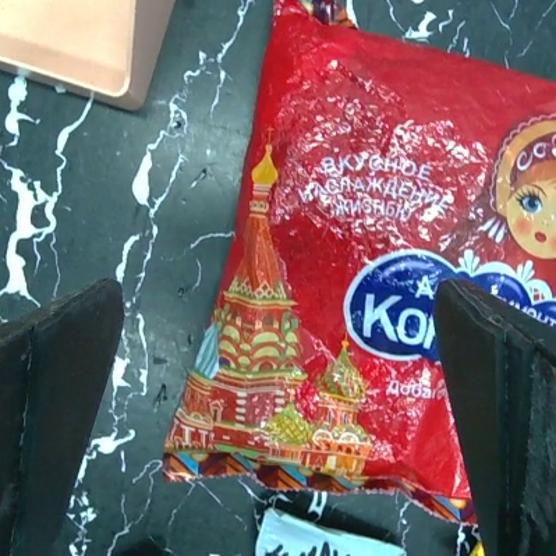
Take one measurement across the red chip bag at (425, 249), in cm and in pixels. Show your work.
Physical size ≈ 21.7 cm
Edges: (367, 488), (472, 60)
Apparent size = sqrt((472 - 367)^2 + (488 - 60)^2) = 441 px
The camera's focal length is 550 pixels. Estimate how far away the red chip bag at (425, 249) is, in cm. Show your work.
Distance from the camera = focal length * physical size / apparent size = 550 * 21.7 / 441 = 27.1 cm
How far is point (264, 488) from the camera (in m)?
0.30
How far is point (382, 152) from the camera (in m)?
0.25
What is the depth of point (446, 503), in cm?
28.0
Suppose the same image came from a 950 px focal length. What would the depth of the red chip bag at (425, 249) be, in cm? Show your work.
Distance from the camera = focal length * physical size / apparent size = 950 * 21.7 / 441 = 46.7 cm
